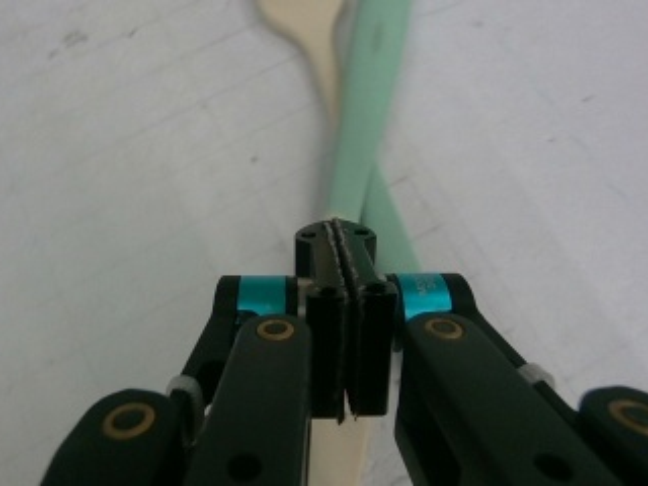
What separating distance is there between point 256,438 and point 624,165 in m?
0.162

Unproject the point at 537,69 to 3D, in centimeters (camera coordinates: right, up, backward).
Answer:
(7.6, 6.2, -16.4)

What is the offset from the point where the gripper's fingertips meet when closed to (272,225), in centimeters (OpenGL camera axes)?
(-1.6, 1.2, -3.1)

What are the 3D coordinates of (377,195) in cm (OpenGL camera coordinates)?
(1.7, 1.5, -14.4)

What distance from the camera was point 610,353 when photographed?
143mm

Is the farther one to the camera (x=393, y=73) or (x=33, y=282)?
(x=393, y=73)

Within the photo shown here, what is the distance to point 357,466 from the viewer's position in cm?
11.6

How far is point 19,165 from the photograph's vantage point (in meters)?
0.142

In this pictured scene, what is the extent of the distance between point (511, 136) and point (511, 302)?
0.188 feet

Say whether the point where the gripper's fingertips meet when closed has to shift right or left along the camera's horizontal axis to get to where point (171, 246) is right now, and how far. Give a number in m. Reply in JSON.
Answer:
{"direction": "left", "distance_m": 0.049}

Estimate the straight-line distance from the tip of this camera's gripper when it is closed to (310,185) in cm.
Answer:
4.3

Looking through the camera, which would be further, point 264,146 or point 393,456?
point 264,146

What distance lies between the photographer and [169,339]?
13.3 centimetres

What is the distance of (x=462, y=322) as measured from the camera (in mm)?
69

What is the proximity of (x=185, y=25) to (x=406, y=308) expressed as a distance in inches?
5.50

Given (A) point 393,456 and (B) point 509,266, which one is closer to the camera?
(A) point 393,456

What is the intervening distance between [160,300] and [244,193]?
44mm

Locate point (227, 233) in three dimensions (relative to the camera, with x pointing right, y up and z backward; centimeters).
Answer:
(-3.2, 0.3, -14.2)

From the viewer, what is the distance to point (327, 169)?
0.149 m

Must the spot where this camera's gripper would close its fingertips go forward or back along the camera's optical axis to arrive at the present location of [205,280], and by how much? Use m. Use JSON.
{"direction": "forward", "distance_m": 0.025}

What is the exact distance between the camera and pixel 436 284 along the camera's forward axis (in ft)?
0.252

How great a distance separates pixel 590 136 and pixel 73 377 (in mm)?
188

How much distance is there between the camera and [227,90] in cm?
15.3

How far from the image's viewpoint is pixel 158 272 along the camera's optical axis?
0.451ft

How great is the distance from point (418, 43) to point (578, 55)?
58 mm
